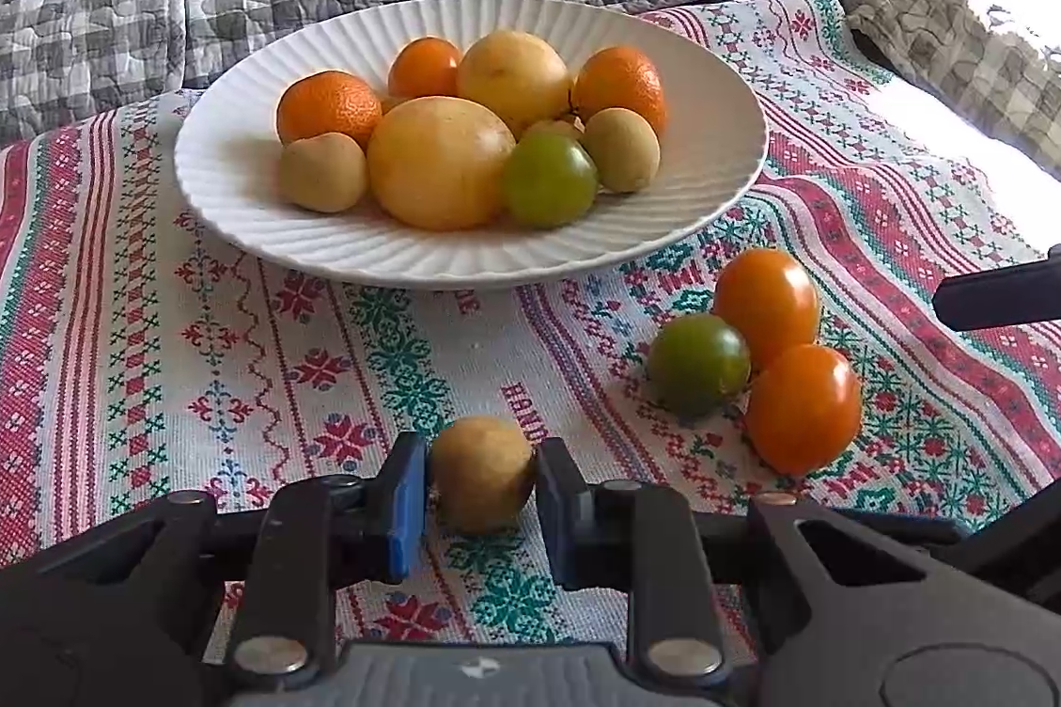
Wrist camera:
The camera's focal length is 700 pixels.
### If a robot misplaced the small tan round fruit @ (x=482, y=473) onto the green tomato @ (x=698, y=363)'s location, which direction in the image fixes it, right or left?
left

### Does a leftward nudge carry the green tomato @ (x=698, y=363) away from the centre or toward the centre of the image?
toward the centre

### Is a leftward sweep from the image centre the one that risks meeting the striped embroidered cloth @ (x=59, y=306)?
yes

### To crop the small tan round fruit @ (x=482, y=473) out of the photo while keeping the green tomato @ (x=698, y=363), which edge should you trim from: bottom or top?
bottom

